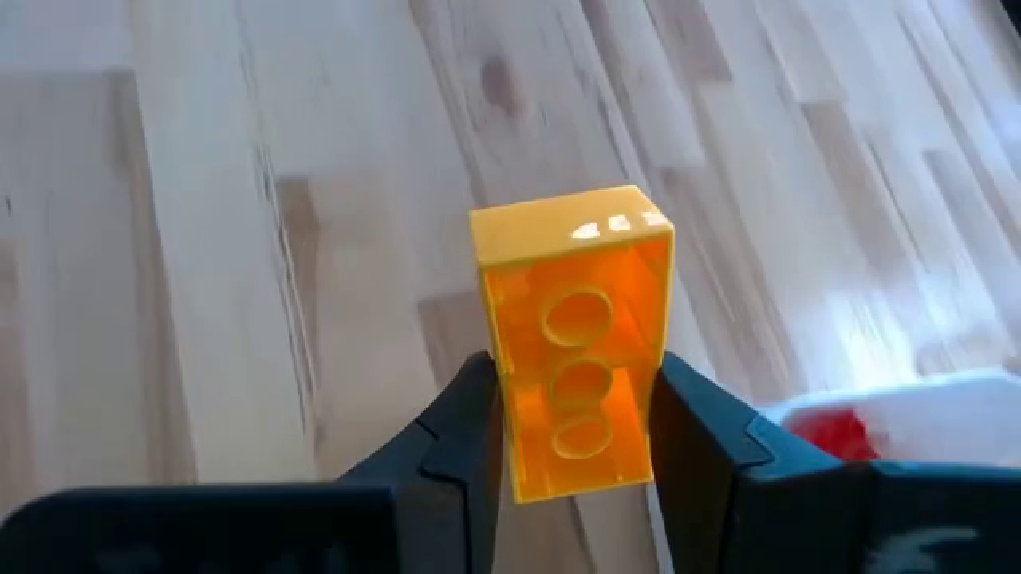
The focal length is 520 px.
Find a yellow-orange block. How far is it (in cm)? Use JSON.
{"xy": [571, 249], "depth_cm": 8.3}
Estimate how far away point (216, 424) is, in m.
0.182
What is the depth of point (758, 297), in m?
0.269
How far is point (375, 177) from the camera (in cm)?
22.5
